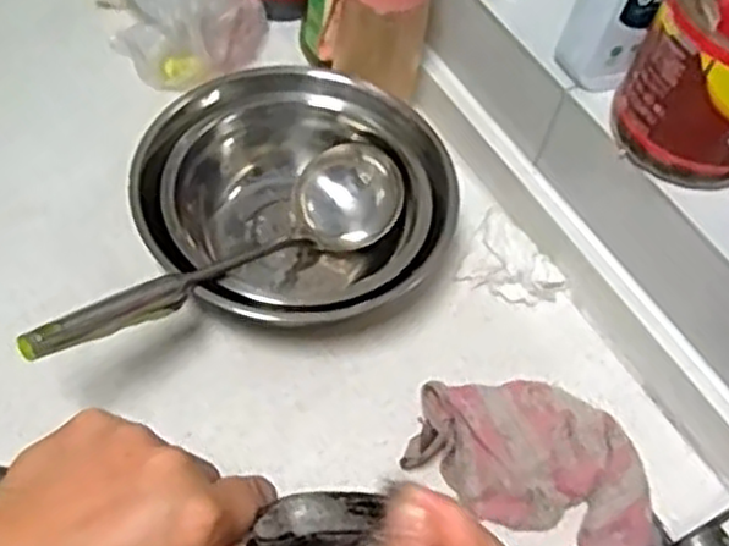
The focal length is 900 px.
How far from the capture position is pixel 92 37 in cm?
85.9

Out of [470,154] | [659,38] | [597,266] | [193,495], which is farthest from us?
[470,154]

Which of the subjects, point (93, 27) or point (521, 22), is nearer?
point (521, 22)

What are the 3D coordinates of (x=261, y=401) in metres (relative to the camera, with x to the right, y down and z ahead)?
(-0.077, 0.096, 0.667)

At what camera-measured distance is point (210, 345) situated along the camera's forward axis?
0.687 metres

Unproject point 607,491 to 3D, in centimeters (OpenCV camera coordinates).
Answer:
(16.5, 15.0, 63.0)

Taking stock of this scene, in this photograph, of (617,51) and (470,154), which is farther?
(470,154)

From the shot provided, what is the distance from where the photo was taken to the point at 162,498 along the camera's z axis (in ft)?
1.053

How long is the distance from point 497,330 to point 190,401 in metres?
0.246

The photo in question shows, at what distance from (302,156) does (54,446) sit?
453mm

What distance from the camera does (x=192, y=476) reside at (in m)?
0.333

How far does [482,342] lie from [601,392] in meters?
0.096

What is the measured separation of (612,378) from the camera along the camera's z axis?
71.5cm

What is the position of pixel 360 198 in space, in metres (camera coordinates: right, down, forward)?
(-0.004, -0.061, 0.747)

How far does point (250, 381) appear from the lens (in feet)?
2.218

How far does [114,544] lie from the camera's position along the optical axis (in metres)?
0.314

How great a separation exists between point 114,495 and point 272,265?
42.6 cm

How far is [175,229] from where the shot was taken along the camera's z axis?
2.204 ft

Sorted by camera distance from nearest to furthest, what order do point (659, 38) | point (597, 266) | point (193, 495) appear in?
point (193, 495) → point (659, 38) → point (597, 266)

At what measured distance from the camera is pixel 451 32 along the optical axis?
0.794m

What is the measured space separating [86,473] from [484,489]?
0.364 meters

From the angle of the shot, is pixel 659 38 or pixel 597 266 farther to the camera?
pixel 597 266

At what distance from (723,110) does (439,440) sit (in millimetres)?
285
